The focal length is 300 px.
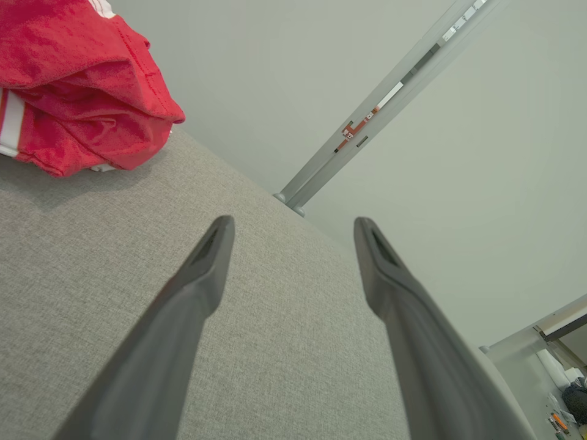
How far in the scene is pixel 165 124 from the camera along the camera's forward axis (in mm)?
269

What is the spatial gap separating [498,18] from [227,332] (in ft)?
2.532

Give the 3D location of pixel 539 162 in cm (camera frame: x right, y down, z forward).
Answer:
(61.7, -14.5, 74.4)

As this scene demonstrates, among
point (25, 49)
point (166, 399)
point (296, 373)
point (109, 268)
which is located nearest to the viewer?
point (166, 399)

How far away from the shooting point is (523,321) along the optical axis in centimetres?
105.5

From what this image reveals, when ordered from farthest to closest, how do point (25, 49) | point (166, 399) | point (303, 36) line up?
1. point (303, 36)
2. point (25, 49)
3. point (166, 399)

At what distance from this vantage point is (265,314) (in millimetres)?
282

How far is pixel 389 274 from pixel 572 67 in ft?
2.875

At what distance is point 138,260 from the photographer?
0.230 metres

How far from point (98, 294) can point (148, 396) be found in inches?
6.89

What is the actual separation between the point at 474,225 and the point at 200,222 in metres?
0.806

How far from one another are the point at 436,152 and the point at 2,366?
81.1cm

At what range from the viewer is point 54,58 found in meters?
0.159

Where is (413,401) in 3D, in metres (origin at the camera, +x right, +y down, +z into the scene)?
(0.025, 0.038, 0.063)

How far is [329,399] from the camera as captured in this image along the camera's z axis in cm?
26.9

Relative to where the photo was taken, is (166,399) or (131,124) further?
(131,124)

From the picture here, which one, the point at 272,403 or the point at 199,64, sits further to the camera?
the point at 199,64

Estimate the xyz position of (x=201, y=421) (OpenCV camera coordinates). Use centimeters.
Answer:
(-5.9, 13.0, 19.1)

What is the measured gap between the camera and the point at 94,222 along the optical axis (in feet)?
0.739

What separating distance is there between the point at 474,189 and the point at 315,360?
70.7cm

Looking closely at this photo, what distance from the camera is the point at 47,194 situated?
214 millimetres

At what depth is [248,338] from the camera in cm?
25.2

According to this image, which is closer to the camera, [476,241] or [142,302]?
[142,302]
